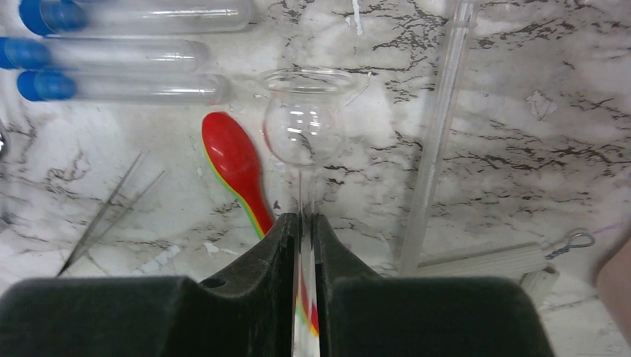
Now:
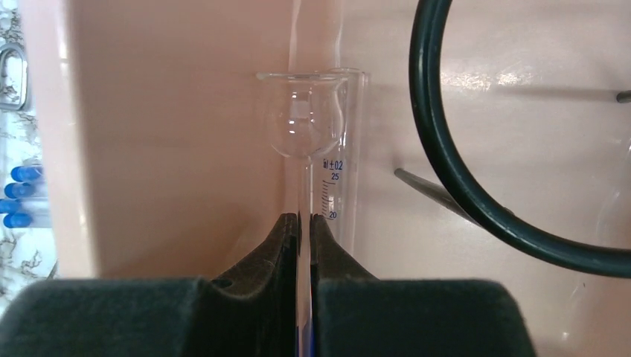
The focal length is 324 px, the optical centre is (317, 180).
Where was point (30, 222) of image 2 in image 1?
[73, 90]
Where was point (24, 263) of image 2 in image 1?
[52, 173]
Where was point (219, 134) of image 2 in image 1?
out of view
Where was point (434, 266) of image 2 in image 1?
out of view
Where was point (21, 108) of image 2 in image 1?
out of view
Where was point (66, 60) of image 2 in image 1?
out of view
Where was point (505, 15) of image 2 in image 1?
out of view
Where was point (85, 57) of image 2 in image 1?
out of view
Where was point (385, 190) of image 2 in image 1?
out of view
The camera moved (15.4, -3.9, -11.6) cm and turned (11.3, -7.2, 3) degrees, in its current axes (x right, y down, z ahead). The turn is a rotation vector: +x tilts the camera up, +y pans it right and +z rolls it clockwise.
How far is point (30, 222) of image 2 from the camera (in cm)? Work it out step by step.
Same point in image 1: (73, 90)
Lens distortion: small
Without the rotation = (73, 90) rotated by (-11.3, 7.2, -3) degrees = (135, 171)
Shift in x = 135 - 30 = 105 px
Pixels from centre = 135 - 317 = -182 px
Depth = (focal length × move right - pixels from centre × move ahead) / shift = (324 × 15.4 - (-182) × (-11.6)) / 105 = (4989.6 - 2111.2) / 105 = 2878.4 / 105 = 27.4 cm
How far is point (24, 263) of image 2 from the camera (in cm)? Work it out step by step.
Same point in image 1: (52, 173)
Lens distortion: small
Without the rotation = (52, 173) rotated by (-11.3, 7.2, -3) degrees = (112, 247)
Shift in x = 112 - 24 = 88 px
Pixels from centre = 112 - 317 = -205 px
Depth = (focal length × move right - pixels from centre × move ahead) / shift = (324 × 15.4 - (-205) × (-11.6)) / 88 = (4989.6 - 2378) / 88 = 2611.6 / 88 = 29.7 cm
